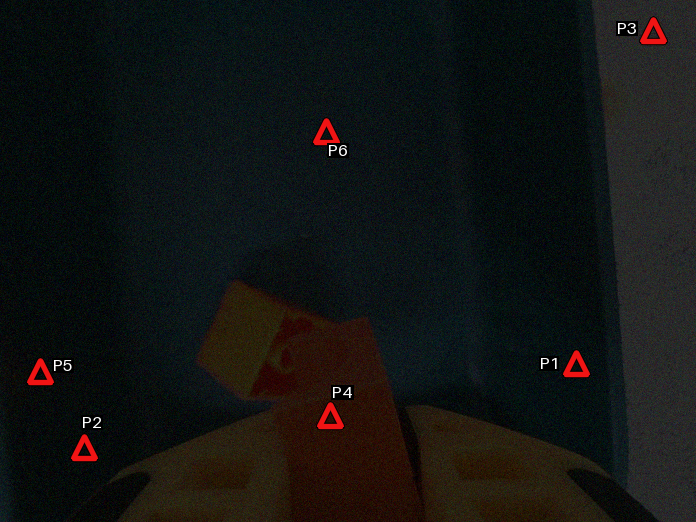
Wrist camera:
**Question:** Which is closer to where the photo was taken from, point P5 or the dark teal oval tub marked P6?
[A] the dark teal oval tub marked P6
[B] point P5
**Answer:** B

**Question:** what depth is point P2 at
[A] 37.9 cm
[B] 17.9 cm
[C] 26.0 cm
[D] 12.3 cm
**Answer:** D

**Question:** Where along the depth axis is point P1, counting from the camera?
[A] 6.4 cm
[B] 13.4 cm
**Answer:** B

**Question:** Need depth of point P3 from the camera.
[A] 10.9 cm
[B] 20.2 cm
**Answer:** B

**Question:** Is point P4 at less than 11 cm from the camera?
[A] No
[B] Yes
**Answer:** B

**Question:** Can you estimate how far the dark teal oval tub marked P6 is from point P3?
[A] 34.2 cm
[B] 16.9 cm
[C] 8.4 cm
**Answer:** B

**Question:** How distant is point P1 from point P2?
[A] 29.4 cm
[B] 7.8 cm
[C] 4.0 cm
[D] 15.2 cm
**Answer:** D

